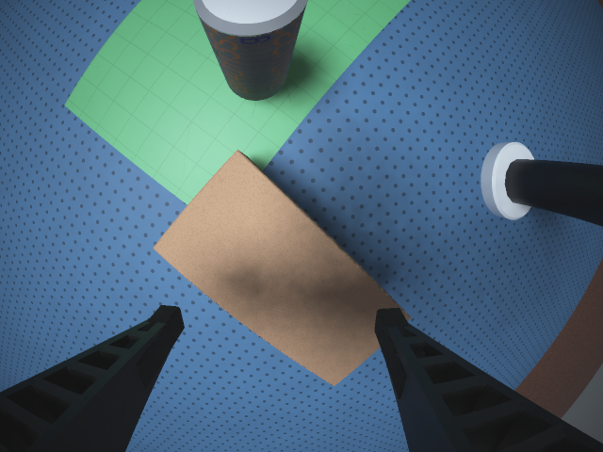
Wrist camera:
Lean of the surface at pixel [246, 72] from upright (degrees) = 0°
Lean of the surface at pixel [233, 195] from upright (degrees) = 90°
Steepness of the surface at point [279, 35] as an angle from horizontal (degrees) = 90°
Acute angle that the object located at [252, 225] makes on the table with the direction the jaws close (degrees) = 45°
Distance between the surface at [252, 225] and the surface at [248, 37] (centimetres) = 9.7 cm
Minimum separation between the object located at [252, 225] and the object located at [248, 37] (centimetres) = 4.8 cm
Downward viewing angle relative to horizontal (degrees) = 76°
